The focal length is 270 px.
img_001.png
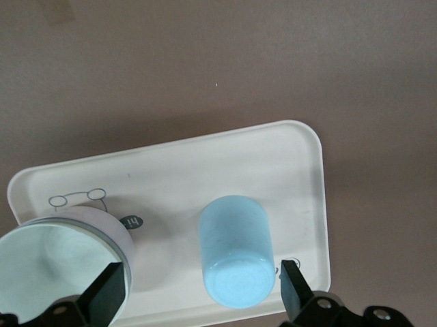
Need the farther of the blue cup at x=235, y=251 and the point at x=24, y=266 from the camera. It would be the point at x=24, y=266.
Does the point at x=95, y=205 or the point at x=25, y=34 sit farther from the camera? Probably the point at x=95, y=205.
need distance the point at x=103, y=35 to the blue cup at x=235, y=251 I'd say 21.0 centimetres.
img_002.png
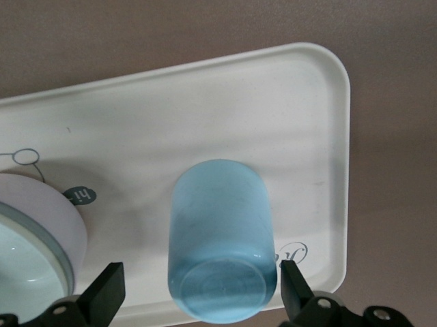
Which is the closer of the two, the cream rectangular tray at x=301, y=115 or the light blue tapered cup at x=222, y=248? The light blue tapered cup, by the look of it.
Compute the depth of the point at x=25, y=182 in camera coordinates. The point at x=25, y=182 sits about 17.9 centimetres away.
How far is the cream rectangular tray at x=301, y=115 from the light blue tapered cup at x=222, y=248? It comes to 10.8 centimetres.
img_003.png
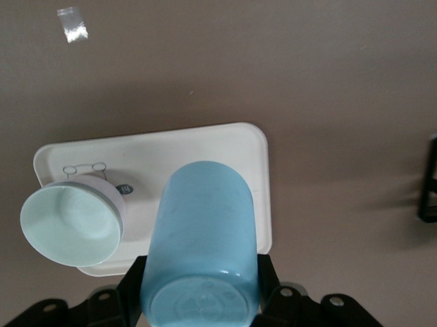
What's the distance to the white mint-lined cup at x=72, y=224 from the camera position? Roughly 37.1 centimetres.
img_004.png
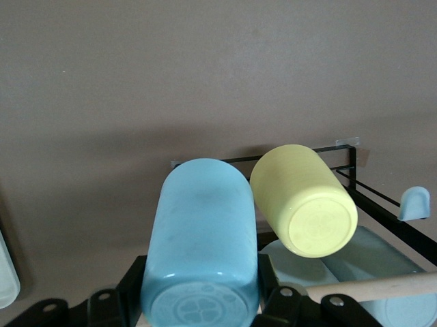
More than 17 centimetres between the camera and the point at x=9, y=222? Yes
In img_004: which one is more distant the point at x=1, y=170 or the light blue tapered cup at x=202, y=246 The point at x=1, y=170 is deeper.
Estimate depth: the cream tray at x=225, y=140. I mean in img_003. The cream tray at x=225, y=140 sits about 34.4 centimetres away.
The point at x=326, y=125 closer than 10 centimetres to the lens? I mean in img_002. No
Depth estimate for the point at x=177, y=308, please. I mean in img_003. Looks like 12.2 centimetres.
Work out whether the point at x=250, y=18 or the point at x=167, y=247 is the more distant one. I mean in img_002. The point at x=167, y=247 is deeper.
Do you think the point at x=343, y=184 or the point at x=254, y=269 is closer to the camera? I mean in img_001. Pretty sure it's the point at x=254, y=269.
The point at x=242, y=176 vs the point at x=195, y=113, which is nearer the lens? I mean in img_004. The point at x=242, y=176.
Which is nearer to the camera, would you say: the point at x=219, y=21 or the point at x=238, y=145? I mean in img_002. Pretty sure it's the point at x=219, y=21.
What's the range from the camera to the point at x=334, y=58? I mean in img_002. Roughly 16.4 centimetres.
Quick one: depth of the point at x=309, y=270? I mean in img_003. Roughly 43.2 centimetres from the viewpoint.
